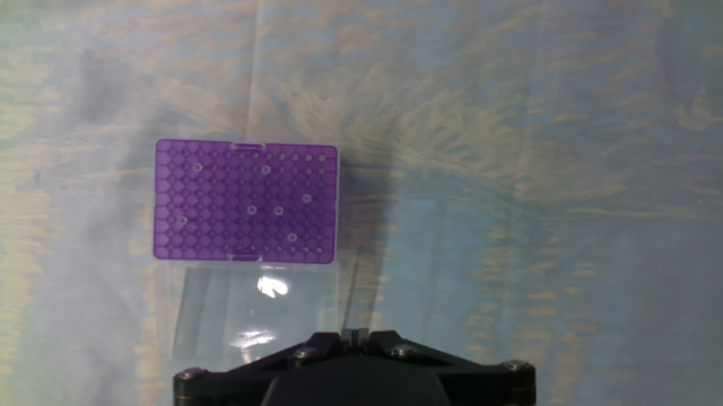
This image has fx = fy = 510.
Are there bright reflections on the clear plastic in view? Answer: Yes, there are.
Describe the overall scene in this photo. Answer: A purple rectangular rack with a grid of small holes sits on a pale, wrinkled surface with blue and yellowish patches. A clear plastic lid extends from one side of it, with bright reflections on it. Part of a black gripper shows at the bottom edge.
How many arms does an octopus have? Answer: An octopus has eight arms.
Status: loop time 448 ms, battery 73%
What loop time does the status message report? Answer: The reported loop time is 448 ms.
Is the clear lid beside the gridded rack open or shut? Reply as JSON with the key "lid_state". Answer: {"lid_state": "open"}
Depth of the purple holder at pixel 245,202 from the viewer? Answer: Around 33.9 cm
